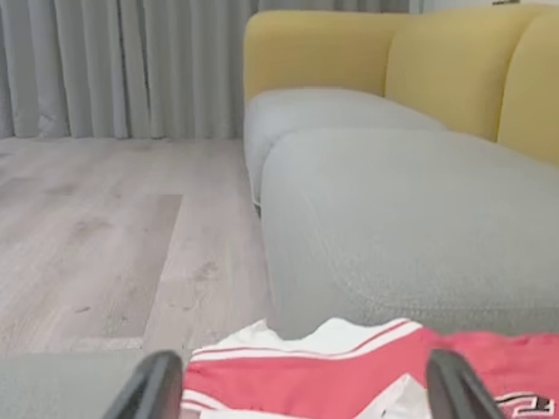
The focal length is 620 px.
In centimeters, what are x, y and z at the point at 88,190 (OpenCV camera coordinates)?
(-72.2, -6.8, 240.1)

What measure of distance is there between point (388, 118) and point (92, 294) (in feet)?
3.21

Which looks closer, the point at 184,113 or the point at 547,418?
the point at 547,418

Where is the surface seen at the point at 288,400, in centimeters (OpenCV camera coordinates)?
(0.4, 10.4, 32.4)

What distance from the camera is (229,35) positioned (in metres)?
3.58

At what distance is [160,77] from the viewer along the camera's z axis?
3.59m

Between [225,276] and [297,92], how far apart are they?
1192 millimetres

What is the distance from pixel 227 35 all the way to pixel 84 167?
1.22m

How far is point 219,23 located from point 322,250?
9.895 feet

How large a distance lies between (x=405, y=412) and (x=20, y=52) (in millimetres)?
3647

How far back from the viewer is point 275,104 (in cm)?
221.0

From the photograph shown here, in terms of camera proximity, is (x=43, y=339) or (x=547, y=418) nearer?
(x=547, y=418)

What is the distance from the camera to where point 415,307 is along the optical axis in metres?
0.57

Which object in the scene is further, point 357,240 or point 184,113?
point 184,113

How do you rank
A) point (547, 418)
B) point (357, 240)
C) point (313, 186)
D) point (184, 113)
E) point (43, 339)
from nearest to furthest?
point (547, 418) → point (357, 240) → point (313, 186) → point (43, 339) → point (184, 113)

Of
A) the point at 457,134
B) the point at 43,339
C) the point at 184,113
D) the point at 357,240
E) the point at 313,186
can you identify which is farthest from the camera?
the point at 184,113

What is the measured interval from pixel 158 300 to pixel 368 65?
173.5 centimetres

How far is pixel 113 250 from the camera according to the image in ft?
5.68

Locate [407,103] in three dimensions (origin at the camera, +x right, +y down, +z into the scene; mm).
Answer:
(484, -394, 2415)

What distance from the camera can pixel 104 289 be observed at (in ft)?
4.78

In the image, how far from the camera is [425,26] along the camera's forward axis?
7.575 feet

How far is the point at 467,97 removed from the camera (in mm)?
1802

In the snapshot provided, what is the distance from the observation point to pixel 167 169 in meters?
2.81
